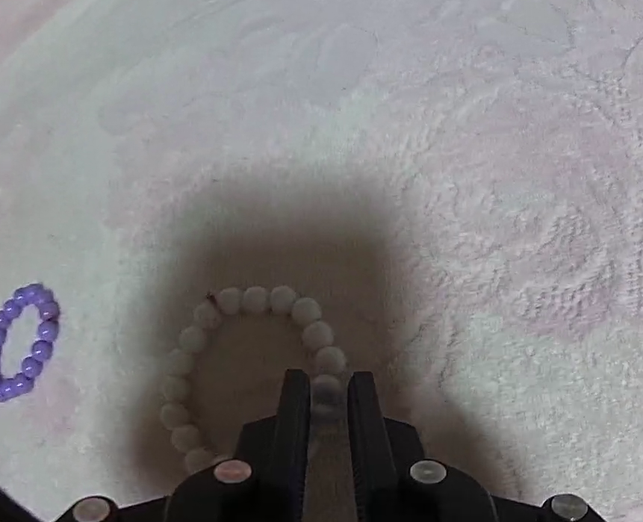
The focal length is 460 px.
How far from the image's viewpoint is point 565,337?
0.417ft

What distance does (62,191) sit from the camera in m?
0.23

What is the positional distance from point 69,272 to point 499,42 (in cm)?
23.0

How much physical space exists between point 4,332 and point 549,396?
243 millimetres

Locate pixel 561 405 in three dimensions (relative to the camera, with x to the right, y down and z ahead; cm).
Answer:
(7.1, 4.3, 11.8)

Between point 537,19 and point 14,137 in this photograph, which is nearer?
point 537,19

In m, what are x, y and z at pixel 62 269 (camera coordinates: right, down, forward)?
(-0.126, 0.004, 0.199)

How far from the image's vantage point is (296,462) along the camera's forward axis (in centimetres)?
8.2

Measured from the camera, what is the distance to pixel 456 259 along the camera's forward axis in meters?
0.15

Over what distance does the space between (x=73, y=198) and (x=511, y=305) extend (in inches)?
8.45

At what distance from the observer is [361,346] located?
14.4cm

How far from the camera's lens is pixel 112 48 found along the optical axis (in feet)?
0.95

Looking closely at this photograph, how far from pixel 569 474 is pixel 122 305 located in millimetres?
174

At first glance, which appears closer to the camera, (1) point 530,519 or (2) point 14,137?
(1) point 530,519

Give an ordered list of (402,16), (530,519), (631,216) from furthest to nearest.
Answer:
(402,16), (631,216), (530,519)

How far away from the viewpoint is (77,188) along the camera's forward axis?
221mm

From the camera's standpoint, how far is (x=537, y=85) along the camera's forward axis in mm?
171

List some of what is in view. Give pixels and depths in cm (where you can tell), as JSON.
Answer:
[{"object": "white bead bracelet", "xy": [239, 357]}, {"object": "white embossed towel", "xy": [539, 112], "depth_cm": 16.5}]
